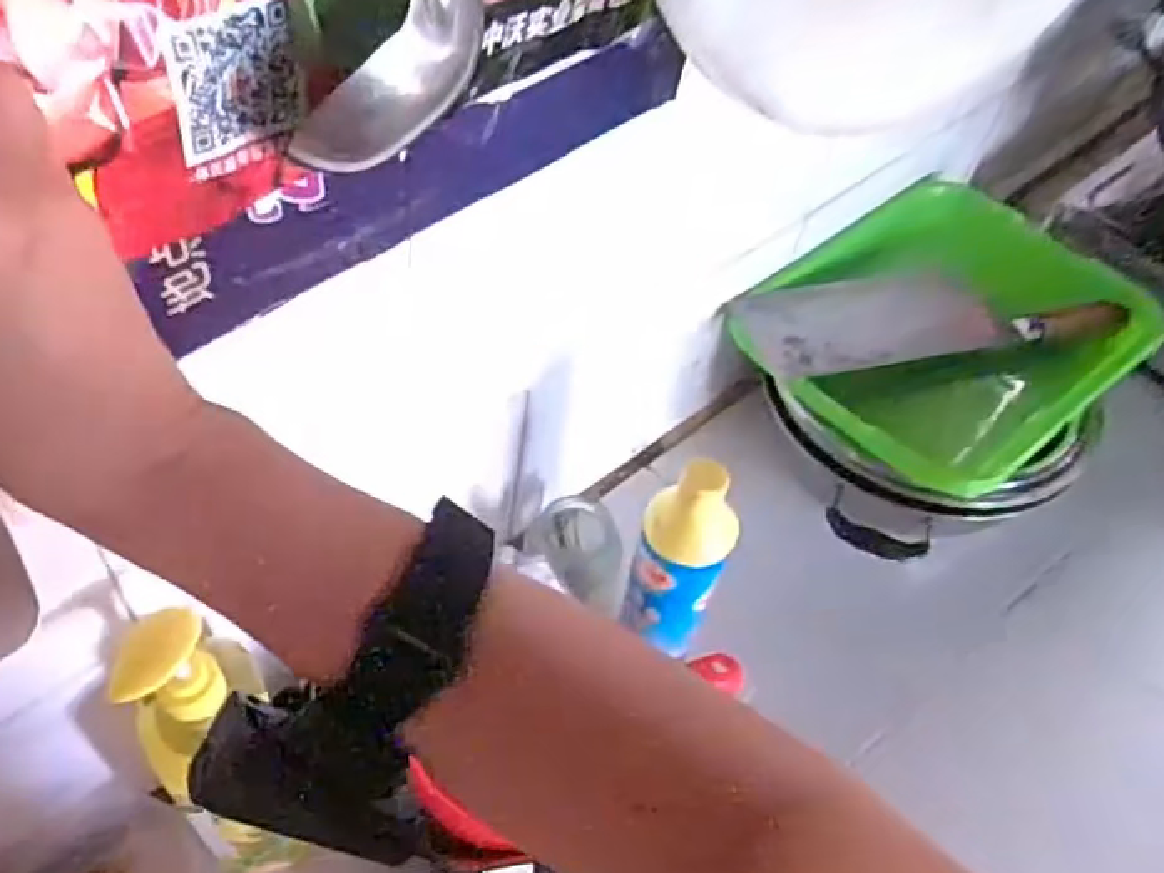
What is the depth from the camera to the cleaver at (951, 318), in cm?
79.5
